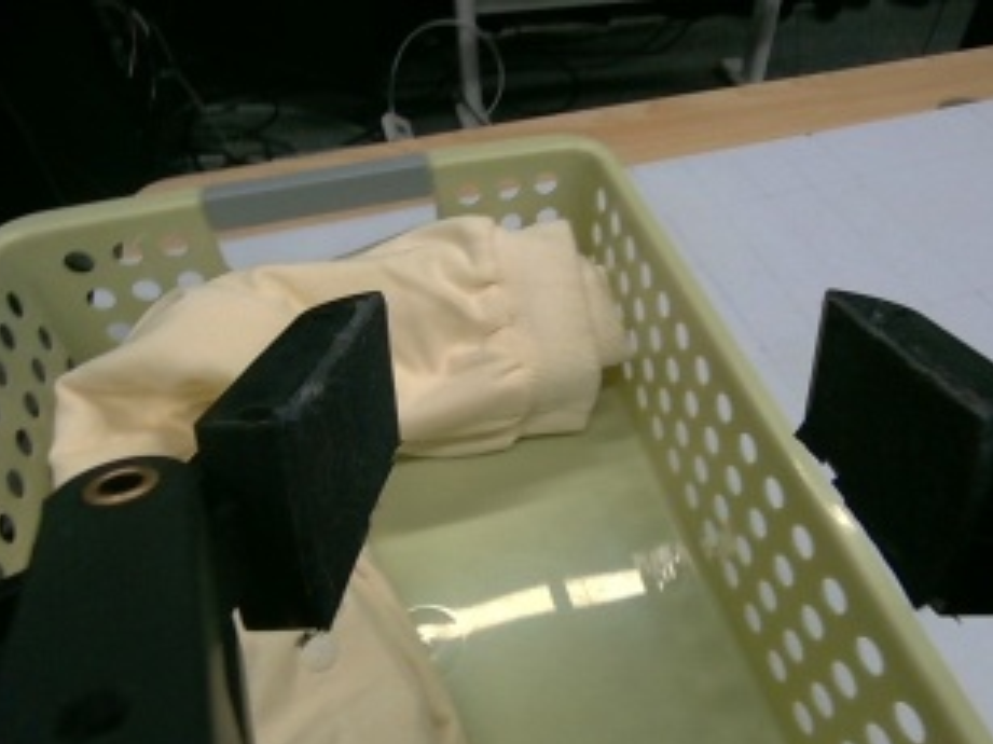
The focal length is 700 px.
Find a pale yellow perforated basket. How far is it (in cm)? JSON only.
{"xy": [726, 470], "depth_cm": 20.9}
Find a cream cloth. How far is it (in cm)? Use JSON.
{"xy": [444, 347], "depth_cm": 24.5}
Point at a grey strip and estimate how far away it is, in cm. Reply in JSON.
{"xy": [318, 192], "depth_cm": 24.8}
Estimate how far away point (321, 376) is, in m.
0.082
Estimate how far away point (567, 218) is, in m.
0.283
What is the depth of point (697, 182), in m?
0.394
